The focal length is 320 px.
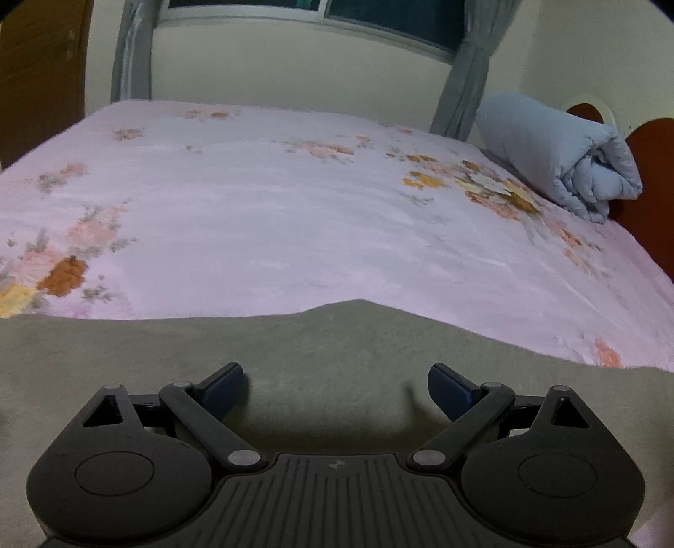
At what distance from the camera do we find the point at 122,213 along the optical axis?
1.000 ft

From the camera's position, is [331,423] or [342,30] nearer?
[331,423]

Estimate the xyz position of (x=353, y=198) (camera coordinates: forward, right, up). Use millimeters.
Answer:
(417, 20, 129)

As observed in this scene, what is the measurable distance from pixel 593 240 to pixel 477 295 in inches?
25.07

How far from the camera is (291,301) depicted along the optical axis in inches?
9.79

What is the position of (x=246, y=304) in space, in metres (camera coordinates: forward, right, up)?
(0.238, -0.072, -0.009)

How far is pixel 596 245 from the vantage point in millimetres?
604

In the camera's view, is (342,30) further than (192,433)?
Yes

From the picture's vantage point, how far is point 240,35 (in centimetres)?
105.0

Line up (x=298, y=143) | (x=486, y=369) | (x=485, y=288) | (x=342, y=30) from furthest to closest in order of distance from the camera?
(x=342, y=30), (x=298, y=143), (x=485, y=288), (x=486, y=369)

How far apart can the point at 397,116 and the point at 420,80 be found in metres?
0.247

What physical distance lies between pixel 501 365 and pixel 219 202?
1.126 feet

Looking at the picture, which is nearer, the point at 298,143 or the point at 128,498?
the point at 128,498

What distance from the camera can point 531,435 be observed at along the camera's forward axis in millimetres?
62

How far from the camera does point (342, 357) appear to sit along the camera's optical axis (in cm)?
19.9

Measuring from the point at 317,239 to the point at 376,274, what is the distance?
7.4cm

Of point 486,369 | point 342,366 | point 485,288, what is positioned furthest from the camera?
point 485,288

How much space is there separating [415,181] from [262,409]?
0.493 meters

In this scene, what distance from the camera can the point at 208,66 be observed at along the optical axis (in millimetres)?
1112

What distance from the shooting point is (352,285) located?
278 millimetres

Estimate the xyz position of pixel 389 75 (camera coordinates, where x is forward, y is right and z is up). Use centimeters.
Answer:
(130.9, 25.8, 110.0)

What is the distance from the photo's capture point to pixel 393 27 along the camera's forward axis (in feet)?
3.842

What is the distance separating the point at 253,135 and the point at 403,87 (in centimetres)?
118.2
